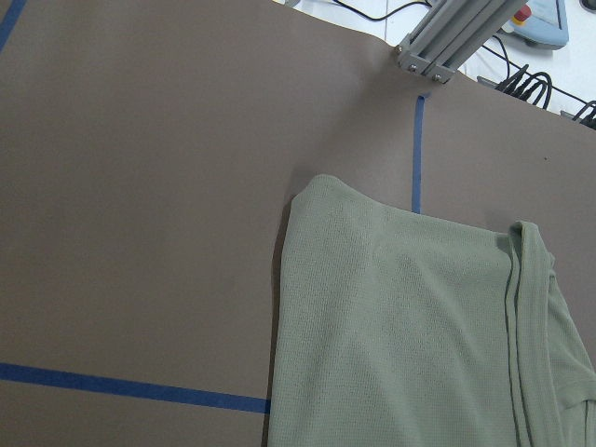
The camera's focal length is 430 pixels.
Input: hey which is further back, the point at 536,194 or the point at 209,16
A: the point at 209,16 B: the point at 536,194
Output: B: the point at 536,194
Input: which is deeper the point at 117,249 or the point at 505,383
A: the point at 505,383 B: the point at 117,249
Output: A: the point at 505,383
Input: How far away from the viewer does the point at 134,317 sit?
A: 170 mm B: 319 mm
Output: B: 319 mm
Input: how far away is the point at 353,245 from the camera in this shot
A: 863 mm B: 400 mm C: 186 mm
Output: B: 400 mm
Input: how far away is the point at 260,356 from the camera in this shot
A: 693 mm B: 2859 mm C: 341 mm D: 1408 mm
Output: C: 341 mm
